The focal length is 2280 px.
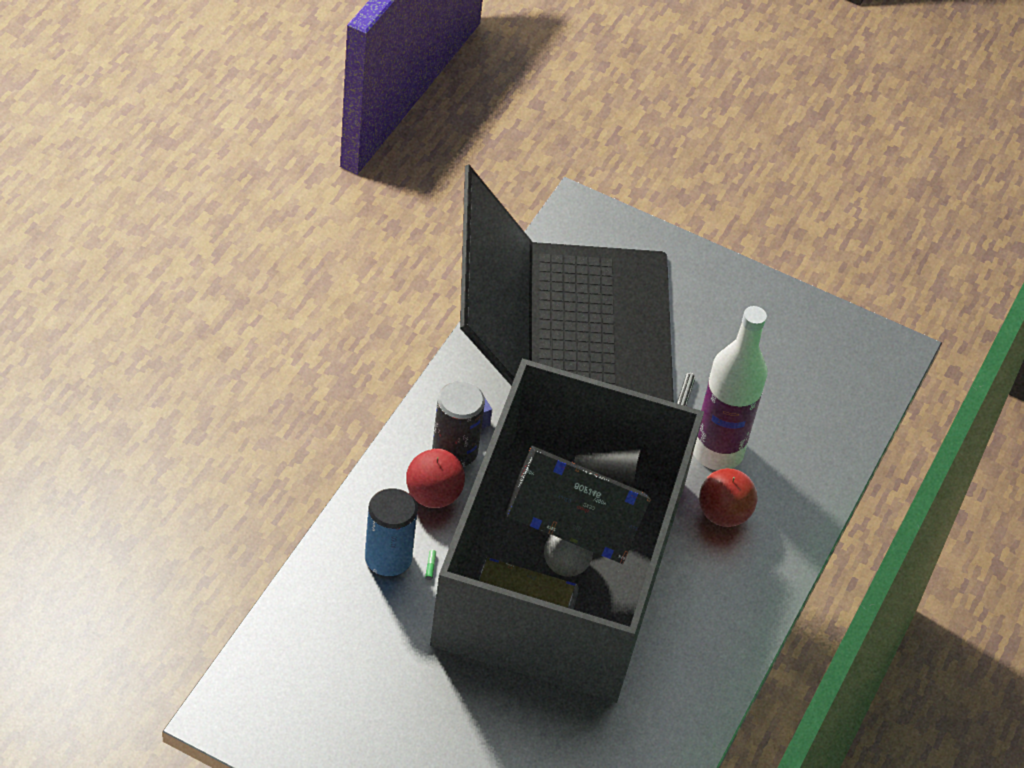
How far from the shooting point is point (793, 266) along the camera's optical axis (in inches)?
174.46

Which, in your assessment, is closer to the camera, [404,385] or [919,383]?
[919,383]

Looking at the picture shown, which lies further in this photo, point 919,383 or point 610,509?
point 919,383

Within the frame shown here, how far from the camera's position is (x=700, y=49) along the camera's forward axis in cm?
479.4

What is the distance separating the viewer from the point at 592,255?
3.48 meters

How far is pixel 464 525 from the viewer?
295.2cm

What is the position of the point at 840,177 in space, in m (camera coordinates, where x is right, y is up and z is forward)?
(0.663, 0.417, 4.596)

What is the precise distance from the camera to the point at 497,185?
14.736 ft

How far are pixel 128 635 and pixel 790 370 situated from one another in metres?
1.20

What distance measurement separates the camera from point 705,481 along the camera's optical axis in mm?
3177

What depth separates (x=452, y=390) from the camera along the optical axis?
10.333 ft

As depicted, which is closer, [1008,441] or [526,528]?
[526,528]

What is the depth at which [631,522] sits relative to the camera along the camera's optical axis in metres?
3.01

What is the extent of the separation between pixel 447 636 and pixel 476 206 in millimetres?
679

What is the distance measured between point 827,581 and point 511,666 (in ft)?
3.64

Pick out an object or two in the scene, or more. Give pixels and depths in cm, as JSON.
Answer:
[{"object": "bottle", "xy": [733, 396], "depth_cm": 312.9}]

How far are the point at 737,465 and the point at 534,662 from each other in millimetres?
477

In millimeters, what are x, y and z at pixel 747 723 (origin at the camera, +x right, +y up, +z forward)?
(391, -563, 3777)
